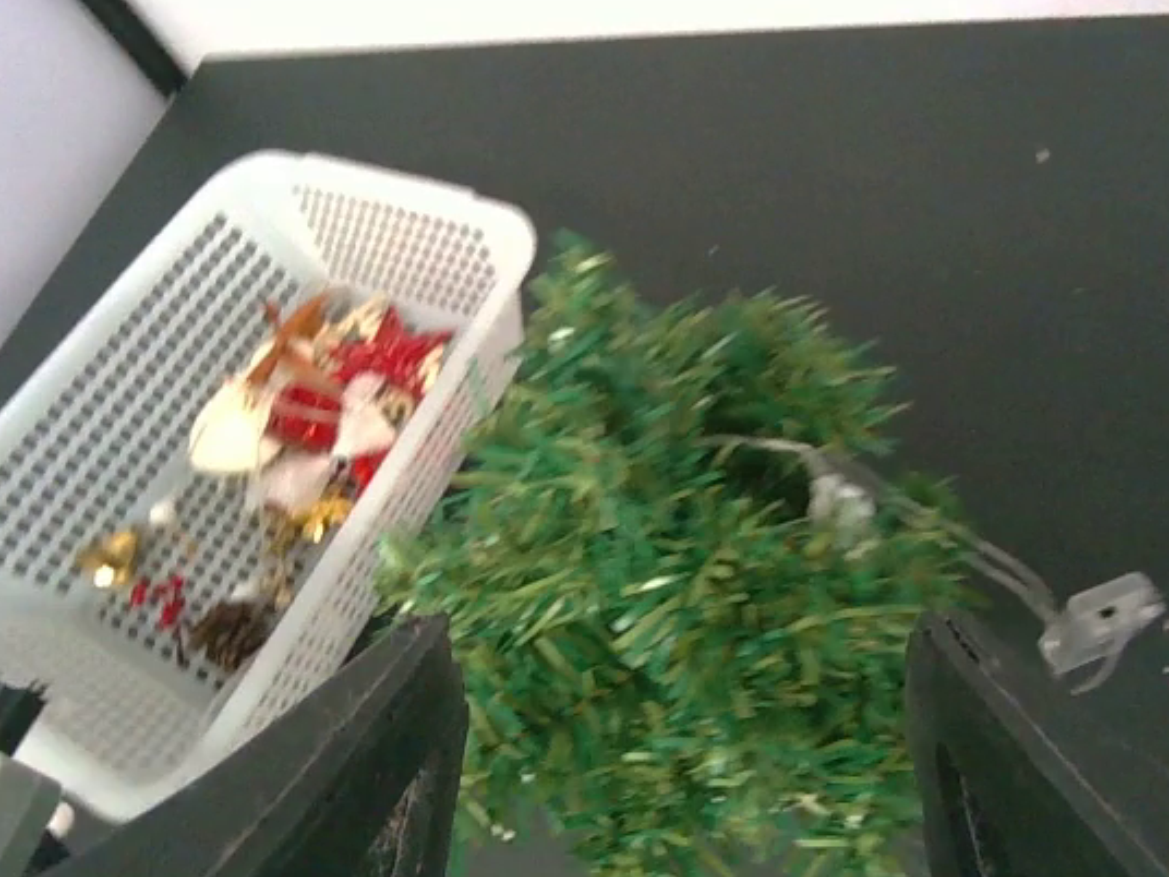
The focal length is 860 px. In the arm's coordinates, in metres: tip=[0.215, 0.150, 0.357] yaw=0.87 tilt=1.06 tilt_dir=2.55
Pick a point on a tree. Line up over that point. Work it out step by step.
Tree: at (629, 557)
Spot straight below the gripper: (790, 801)
Gap right in the image ≈ -0.032 m
Gap up in the image ≈ 0.050 m
Image right, in the arm's axes = (cos(yaw), sin(yaw)) = (cos(0.87), sin(0.87)) = (0.645, 0.764)
Image up, in the arm's axes = (-sin(yaw), cos(yaw)) = (-0.764, 0.645)
Move = gap right * image right + gap up * image up = -0.032 * (0.645, 0.764) + 0.050 * (-0.764, 0.645) = (-0.059, 0.008) m
Goal = tip + move = (0.215, 0.150) + (-0.059, 0.008) = (0.156, 0.158) m
Length of the move = sqrt((-0.059)^2 + 0.008^2) = 0.060 m
Lined up already (within 0.02 m)? 0.060 >= 0.02, so no
